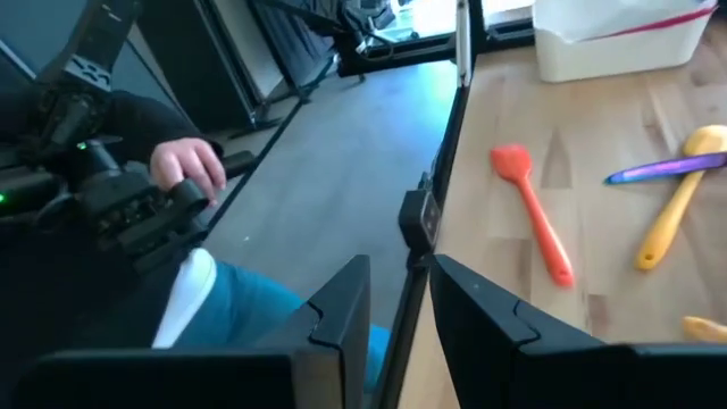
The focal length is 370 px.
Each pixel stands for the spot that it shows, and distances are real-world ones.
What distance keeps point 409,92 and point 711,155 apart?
2.087m

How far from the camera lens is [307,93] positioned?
9.327 feet

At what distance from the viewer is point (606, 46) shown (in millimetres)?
469

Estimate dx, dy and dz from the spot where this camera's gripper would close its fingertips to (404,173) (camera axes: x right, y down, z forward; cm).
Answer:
(15.5, -16.7, 165.1)

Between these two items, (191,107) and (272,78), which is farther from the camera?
(272,78)

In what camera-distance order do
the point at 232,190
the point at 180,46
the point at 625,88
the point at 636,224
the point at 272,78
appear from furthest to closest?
the point at 272,78
the point at 180,46
the point at 232,190
the point at 625,88
the point at 636,224

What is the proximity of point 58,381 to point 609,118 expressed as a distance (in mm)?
536

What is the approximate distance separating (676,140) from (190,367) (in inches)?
19.83

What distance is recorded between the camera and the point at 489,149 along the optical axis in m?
0.475

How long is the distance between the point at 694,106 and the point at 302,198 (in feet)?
5.389

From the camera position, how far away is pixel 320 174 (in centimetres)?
198.5

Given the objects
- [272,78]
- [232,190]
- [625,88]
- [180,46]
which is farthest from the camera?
[272,78]

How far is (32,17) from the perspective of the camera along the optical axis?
1314 millimetres

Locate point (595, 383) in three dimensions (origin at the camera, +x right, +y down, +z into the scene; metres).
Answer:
(0.025, 0.020, 0.041)

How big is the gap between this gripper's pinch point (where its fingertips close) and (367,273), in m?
0.020

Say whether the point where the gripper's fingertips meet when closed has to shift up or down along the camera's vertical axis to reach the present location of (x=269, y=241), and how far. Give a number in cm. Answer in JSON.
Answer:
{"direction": "down", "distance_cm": 15.8}

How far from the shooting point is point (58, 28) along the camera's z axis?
137.8 centimetres

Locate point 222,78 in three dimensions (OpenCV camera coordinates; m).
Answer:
(-1.044, -0.881, 2.562)

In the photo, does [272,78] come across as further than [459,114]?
Yes

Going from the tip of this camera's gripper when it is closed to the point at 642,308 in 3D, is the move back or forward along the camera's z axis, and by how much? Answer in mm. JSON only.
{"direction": "forward", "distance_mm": 176}

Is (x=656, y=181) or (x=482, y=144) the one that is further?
(x=482, y=144)

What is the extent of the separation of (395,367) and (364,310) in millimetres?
257

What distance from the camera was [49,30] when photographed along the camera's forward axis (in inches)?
53.27

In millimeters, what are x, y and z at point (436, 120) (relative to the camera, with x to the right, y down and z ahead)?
(360, -451, 1988)

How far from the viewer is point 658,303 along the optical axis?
283mm

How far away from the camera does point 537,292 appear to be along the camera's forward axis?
0.320 meters

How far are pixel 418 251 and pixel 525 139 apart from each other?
8.51 inches
